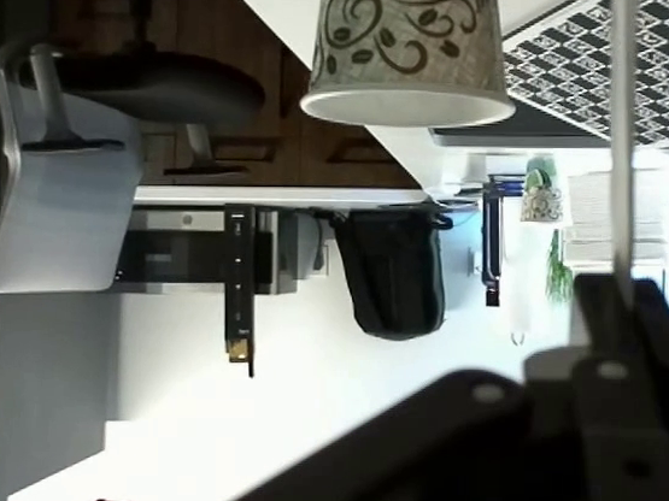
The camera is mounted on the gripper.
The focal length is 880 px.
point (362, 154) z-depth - 2.89 m
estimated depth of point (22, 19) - 2.89 m
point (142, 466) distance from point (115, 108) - 1.68 m
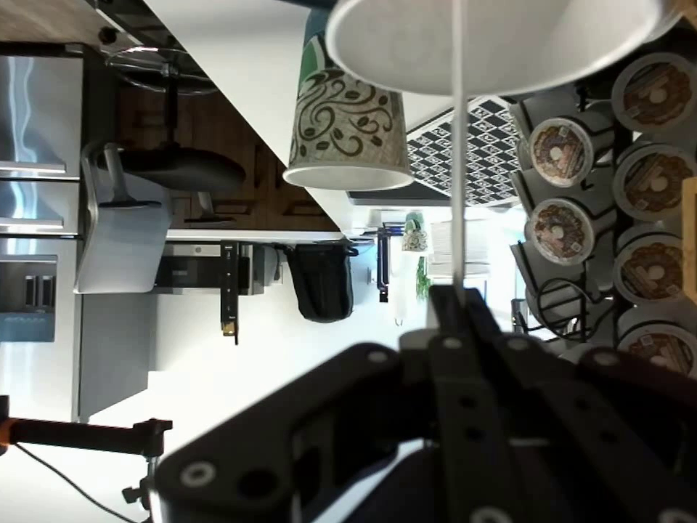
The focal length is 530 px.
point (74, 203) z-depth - 2.63 m
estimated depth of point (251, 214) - 2.89 m
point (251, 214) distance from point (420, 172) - 2.21 m
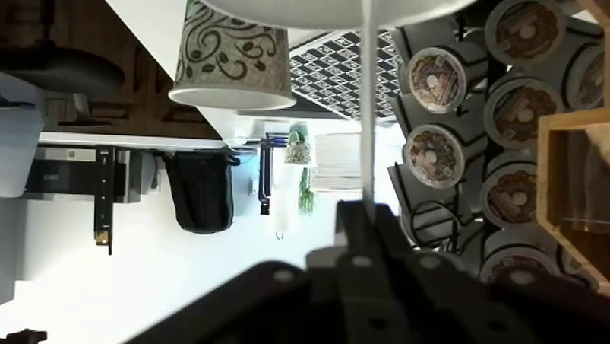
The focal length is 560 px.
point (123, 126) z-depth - 2.82 m
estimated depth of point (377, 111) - 0.81 m
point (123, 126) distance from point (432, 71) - 2.61 m
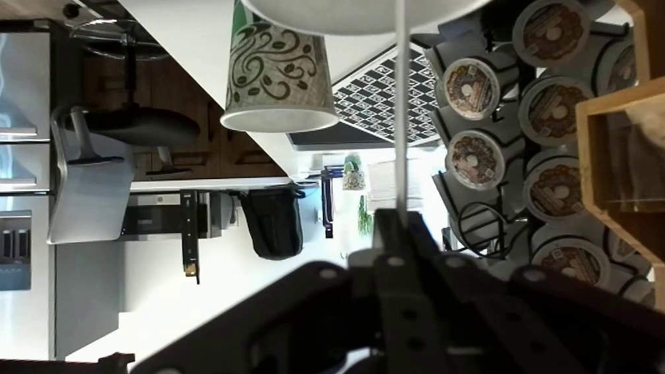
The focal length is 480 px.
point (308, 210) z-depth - 3.41 m
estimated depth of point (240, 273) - 3.34 m
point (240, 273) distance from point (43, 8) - 1.98 m
